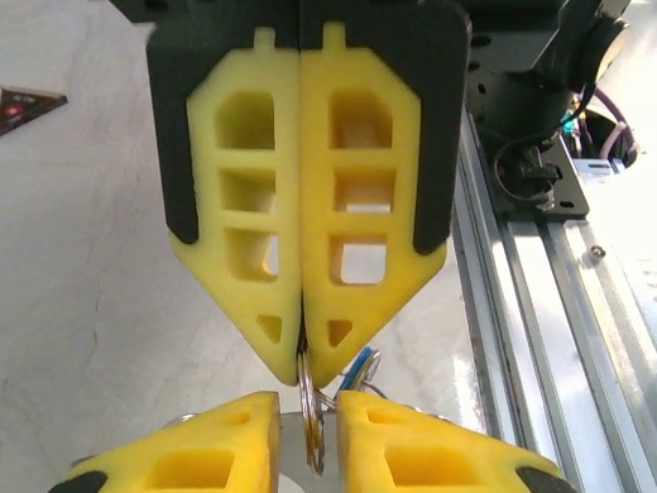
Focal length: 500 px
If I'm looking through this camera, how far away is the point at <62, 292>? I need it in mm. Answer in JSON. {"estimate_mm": 321}
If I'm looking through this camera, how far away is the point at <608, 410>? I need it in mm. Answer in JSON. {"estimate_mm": 293}
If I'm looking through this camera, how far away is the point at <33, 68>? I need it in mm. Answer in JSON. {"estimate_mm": 473}
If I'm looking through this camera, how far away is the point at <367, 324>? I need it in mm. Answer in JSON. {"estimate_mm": 91}
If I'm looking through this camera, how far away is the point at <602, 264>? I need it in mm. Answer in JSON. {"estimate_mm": 357}
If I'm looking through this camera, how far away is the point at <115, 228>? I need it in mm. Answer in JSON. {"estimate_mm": 357}
